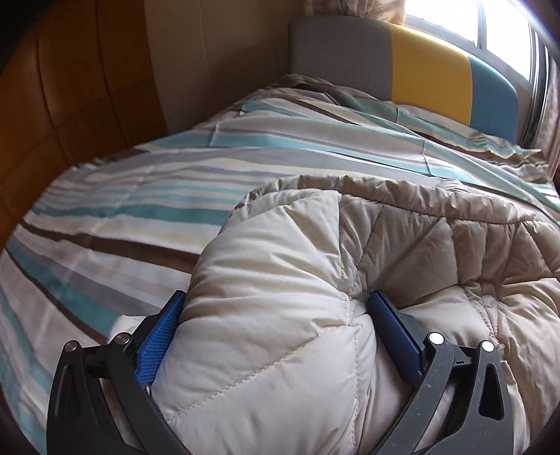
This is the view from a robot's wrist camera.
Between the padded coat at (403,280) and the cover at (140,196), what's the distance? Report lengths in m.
0.273 meters
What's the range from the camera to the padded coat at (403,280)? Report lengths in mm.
103 millimeters
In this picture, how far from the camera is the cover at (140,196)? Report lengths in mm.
221 millimeters
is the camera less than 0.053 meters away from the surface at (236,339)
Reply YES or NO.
NO
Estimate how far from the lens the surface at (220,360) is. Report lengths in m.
0.064 meters
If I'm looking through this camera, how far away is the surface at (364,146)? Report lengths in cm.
36.3 centimeters
